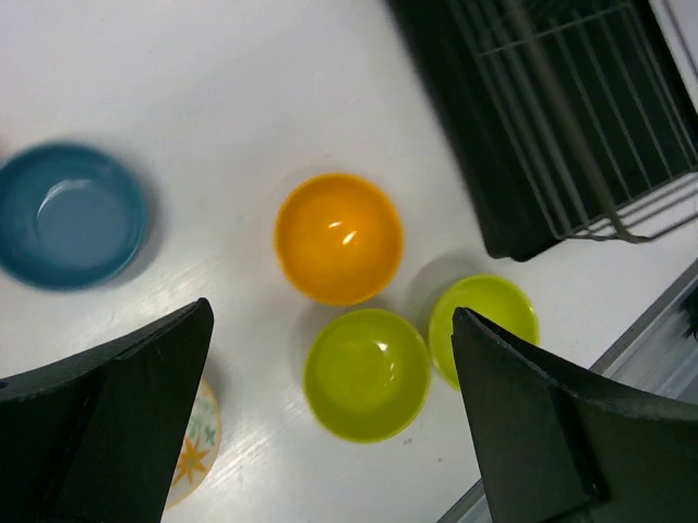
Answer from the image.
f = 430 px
the surface at <289, 24> camera depth (cm) = 42.0
camera range to the surface at <445, 356> (cm) = 40.1
the surface at <179, 379> distance from viewpoint (cm) = 12.3
depth to the surface at <621, 366> (cm) = 48.6
